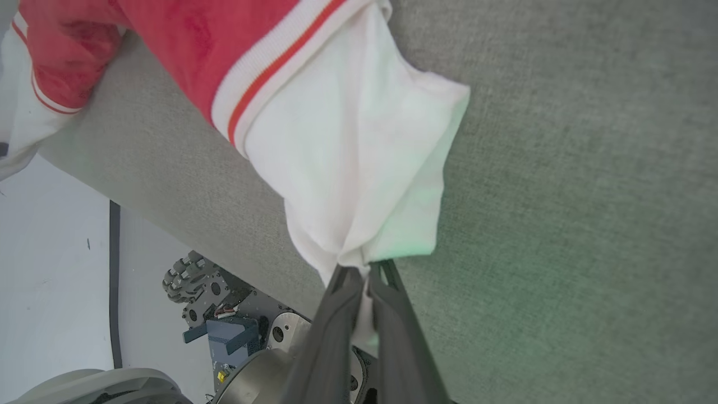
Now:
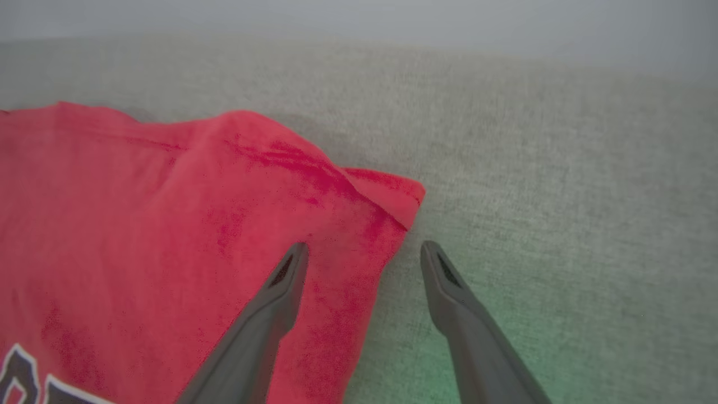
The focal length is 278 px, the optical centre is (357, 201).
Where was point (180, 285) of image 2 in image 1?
out of view
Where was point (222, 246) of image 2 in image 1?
out of view
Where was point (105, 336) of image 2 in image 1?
out of view
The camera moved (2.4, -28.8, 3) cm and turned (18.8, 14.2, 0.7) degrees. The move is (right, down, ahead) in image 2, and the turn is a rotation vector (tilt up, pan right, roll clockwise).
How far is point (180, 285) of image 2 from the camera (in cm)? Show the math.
In image 1: out of view, so can't triangulate
Depth by eye ~ 15.3 cm
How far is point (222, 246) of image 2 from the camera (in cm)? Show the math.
In image 1: out of view, so can't triangulate
Depth by eye ~ 15.6 cm
